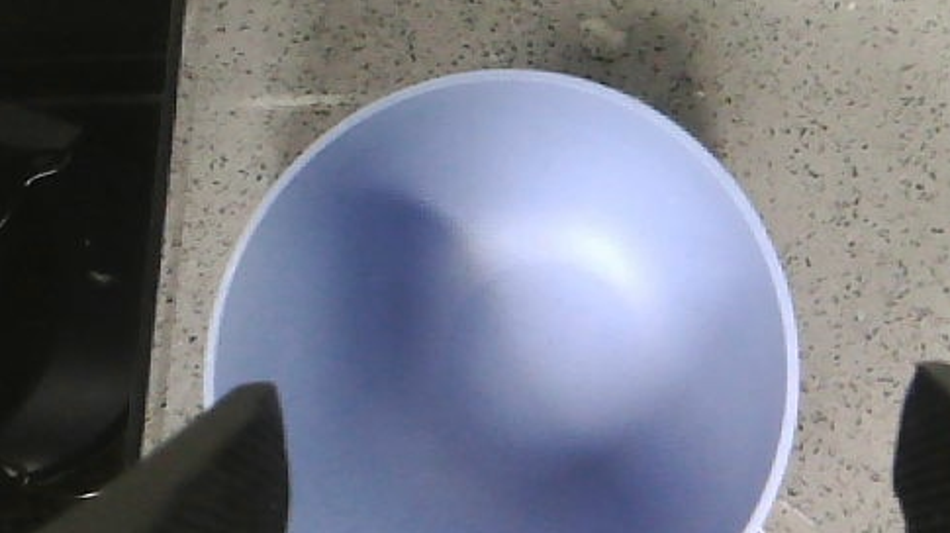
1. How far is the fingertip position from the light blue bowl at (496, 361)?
190 millimeters
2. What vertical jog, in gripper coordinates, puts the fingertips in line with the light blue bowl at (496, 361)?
down by 88 millimeters
